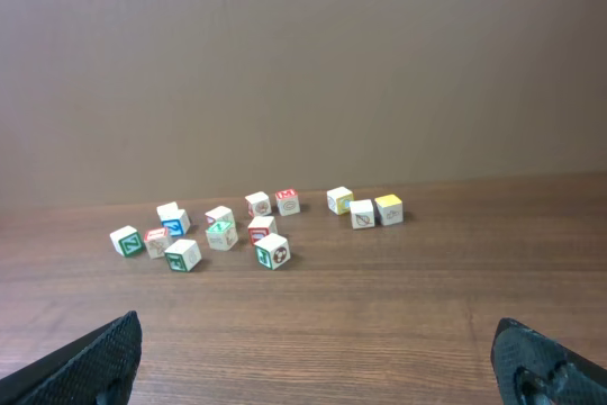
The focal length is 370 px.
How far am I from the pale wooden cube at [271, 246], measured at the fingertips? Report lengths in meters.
0.352
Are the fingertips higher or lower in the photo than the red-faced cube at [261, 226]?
lower
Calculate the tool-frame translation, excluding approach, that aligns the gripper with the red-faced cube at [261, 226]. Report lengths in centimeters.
7.7 to the left, 16.3 down
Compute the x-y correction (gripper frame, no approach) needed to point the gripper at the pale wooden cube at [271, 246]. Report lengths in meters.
0.057 to the left, 0.163 down
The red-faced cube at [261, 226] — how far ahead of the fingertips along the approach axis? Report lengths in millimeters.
359
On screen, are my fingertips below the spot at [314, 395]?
no
